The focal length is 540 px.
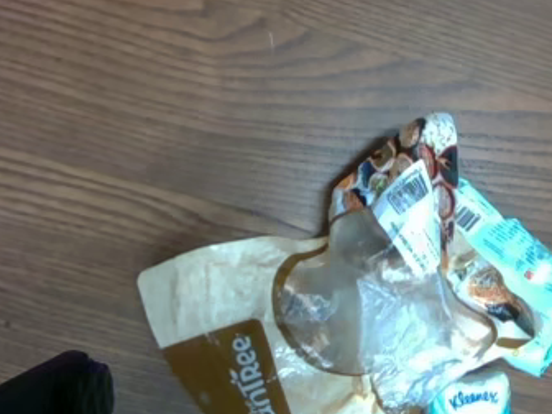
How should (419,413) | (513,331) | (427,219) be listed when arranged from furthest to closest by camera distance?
(419,413) > (513,331) > (427,219)

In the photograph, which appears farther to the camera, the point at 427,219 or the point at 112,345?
the point at 112,345

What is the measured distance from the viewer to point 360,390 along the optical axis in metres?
0.273

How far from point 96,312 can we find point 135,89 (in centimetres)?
13.4

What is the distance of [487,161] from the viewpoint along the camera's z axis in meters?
0.335

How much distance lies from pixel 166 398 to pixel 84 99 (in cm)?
18.4

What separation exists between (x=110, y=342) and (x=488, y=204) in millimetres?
239

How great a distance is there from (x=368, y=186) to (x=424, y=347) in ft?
0.314

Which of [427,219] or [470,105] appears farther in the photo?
[470,105]

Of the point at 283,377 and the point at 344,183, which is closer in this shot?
the point at 283,377

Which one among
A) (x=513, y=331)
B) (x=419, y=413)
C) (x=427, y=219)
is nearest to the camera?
(x=427, y=219)

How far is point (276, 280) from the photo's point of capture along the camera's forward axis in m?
0.296

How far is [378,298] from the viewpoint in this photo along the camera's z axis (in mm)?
276

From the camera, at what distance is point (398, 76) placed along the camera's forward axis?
1.109 ft

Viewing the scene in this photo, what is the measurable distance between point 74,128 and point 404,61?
207mm

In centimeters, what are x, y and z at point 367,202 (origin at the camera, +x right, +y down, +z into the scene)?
(5.3, -0.2, 30.5)

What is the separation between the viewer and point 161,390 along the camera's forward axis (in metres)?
0.329

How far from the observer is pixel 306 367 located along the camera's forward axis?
0.279 m

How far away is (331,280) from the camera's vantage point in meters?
0.293

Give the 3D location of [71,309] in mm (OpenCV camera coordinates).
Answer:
(-117, 59, 332)

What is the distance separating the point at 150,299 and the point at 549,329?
23.2 centimetres

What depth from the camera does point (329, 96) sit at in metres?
0.337

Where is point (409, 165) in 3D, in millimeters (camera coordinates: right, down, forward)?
(74, -23, 286)
